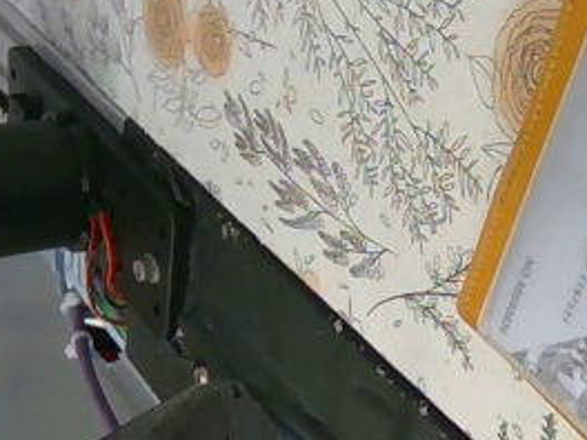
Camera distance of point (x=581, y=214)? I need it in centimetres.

Approximately 22 centimetres

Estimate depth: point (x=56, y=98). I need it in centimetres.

Approximately 51 centimetres

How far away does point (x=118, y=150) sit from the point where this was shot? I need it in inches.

Approximately 18 inches

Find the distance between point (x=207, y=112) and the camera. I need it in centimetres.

Approximately 40 centimetres

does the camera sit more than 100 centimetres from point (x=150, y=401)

No

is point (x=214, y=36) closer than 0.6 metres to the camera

Yes

